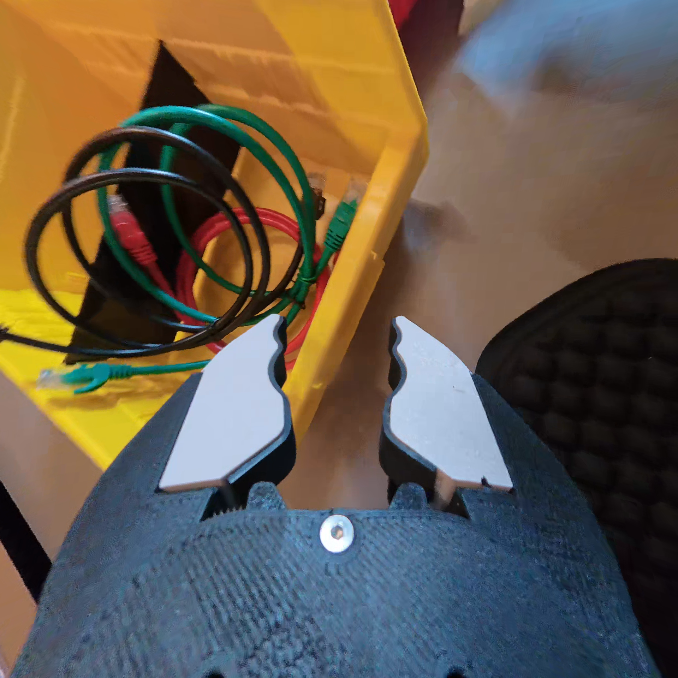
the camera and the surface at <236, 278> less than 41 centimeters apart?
Yes
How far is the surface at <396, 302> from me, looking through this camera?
18.9 centimeters
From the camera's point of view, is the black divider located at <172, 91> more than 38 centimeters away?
No
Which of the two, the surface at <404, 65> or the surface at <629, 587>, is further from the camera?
The surface at <629, 587>
